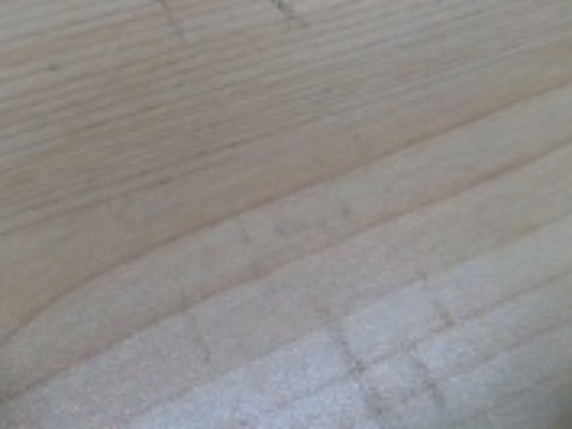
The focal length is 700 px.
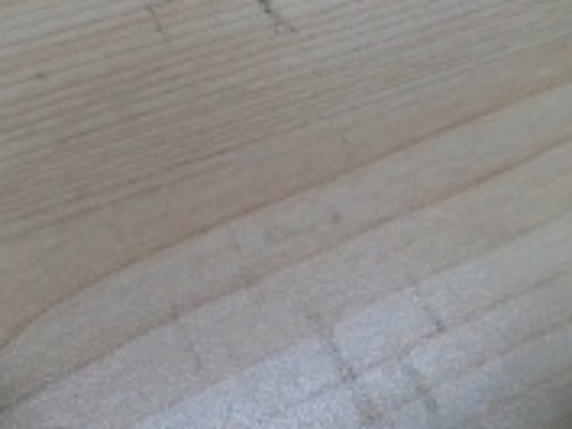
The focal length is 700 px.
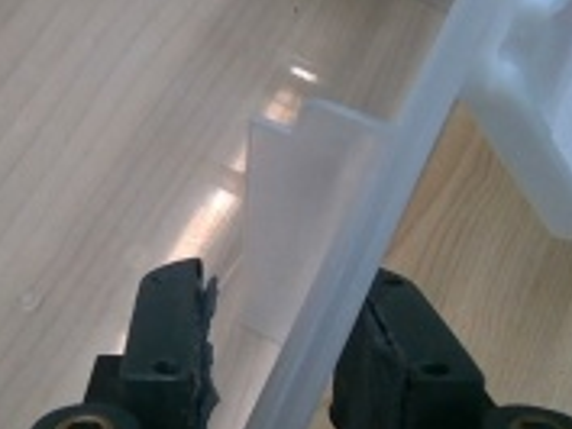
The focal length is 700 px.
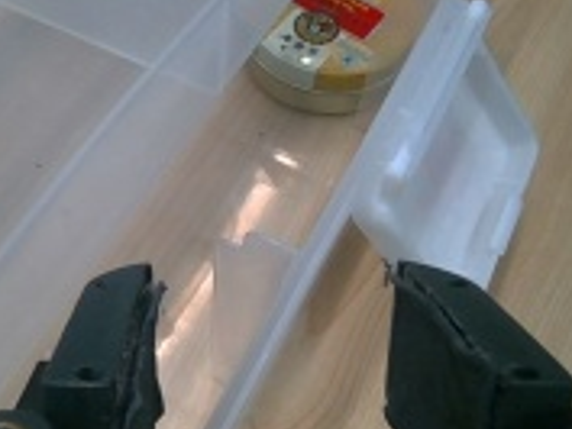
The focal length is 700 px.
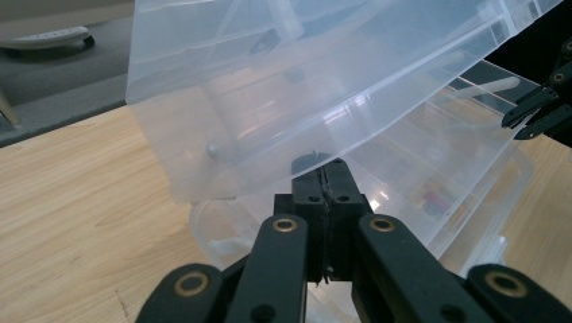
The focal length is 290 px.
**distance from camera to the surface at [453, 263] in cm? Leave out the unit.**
33.1

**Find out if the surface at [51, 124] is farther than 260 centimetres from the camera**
Nope

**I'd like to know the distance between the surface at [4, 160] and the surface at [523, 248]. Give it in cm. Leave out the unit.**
64.7

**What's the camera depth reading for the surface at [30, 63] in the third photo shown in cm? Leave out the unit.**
21.3

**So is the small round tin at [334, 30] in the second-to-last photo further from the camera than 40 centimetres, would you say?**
Nope

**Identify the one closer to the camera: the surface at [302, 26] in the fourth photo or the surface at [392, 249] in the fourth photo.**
surface at [392, 249] in the fourth photo

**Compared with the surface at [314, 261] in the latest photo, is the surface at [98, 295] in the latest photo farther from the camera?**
Yep

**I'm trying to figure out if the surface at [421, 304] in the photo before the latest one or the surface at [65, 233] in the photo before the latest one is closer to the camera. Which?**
surface at [421, 304] in the photo before the latest one

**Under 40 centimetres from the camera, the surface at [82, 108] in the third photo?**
Yep

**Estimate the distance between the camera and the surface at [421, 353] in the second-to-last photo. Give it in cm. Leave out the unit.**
9.2

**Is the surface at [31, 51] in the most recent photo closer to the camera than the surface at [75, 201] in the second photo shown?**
Nope

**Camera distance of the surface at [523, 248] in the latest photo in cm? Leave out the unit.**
35.4

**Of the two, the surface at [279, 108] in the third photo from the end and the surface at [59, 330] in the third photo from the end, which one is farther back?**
surface at [279, 108] in the third photo from the end

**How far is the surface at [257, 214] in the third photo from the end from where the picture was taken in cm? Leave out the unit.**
19.7

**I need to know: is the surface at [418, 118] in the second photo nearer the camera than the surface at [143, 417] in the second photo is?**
Nope

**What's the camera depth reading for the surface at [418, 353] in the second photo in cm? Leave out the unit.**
10.3

